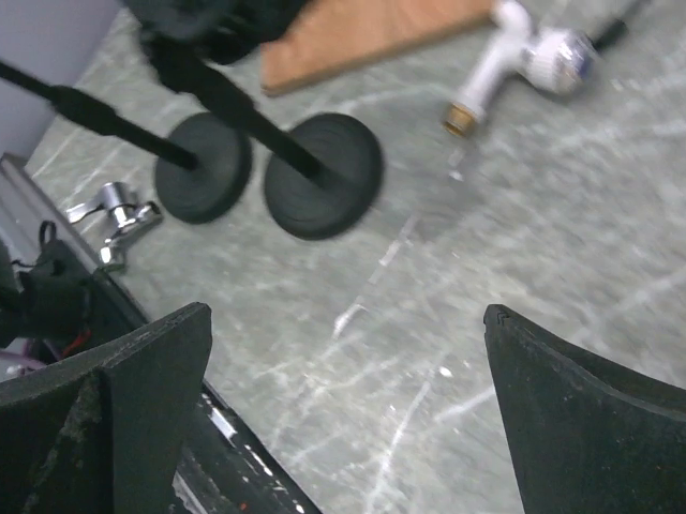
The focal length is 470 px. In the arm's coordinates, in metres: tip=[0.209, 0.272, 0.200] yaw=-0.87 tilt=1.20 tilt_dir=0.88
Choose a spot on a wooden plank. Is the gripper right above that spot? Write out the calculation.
Wooden plank: at (346, 32)
Spot straight below the gripper: (474, 356)
Error right in the picture ~ -0.086 m
Error up in the picture ~ 0.278 m
Picture right, in the arm's axes = (cos(yaw), sin(yaw)) = (cos(-0.87), sin(-0.87)) = (0.645, -0.764)
Picture up, in the arm's axes = (-sin(yaw), cos(yaw)) = (0.764, 0.645)
Move = error right * picture right + error up * picture up = -0.086 * (0.645, -0.764) + 0.278 * (0.764, 0.645) = (0.157, 0.245) m
Target = tip + move = (0.209, 0.272) + (0.157, 0.245) = (0.366, 0.517) m
Length of the move = sqrt(0.157**2 + 0.245**2) = 0.291 m
Lined up (within 0.02 m)? 0.291 >= 0.02, so no
